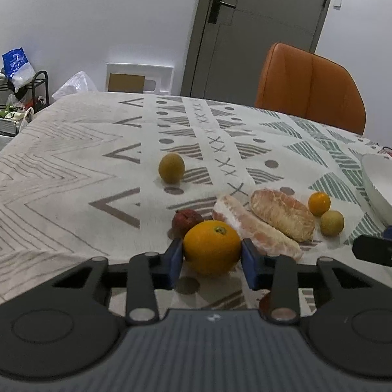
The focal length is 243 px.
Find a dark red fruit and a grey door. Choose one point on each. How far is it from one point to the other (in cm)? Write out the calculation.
Dark red fruit: at (187, 220), depth ≈ 17.6 cm
Grey door: at (249, 18), depth ≈ 129.2 cm
Offset across the image ≈ 115.2 cm
Depth offset = 129.2 − 17.6 = 111.6 cm
Distance = √(offset across the image² + depth offset²) = √(115.2² + 111.6²) = 160.4 cm
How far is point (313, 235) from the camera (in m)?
0.217
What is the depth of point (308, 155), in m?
0.341
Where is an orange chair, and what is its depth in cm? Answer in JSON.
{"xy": [310, 86], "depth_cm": 73.1}
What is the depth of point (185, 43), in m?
1.359
